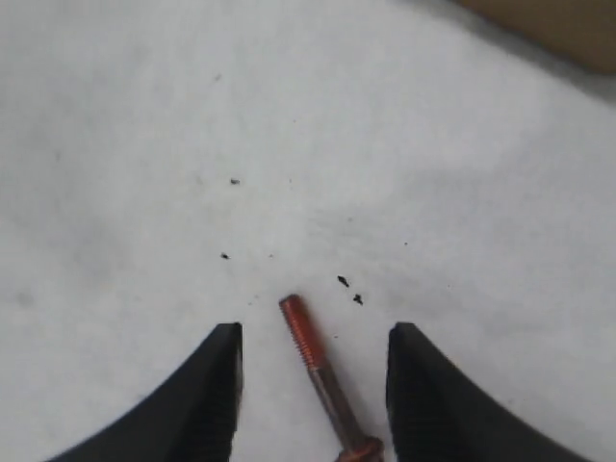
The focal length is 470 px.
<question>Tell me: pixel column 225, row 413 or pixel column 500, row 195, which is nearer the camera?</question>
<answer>That would be pixel column 225, row 413.</answer>
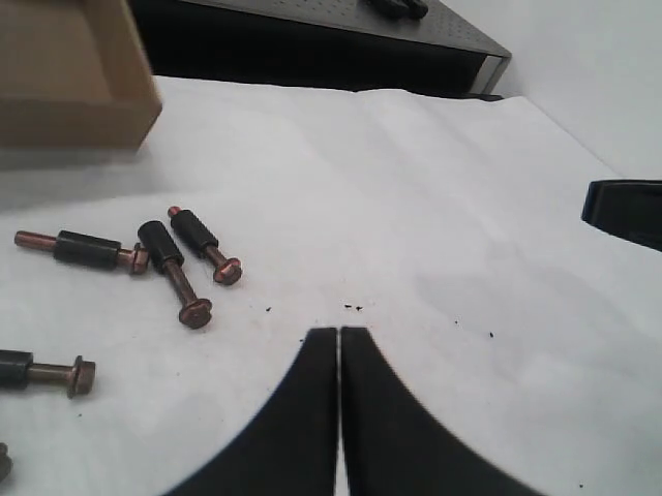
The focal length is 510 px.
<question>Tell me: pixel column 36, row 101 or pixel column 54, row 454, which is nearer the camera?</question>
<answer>That would be pixel column 54, row 454.</answer>
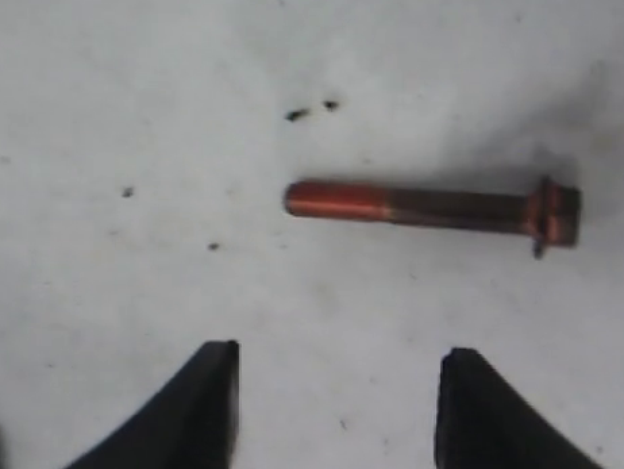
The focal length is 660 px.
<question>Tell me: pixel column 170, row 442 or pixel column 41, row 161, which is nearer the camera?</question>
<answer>That would be pixel column 170, row 442.</answer>
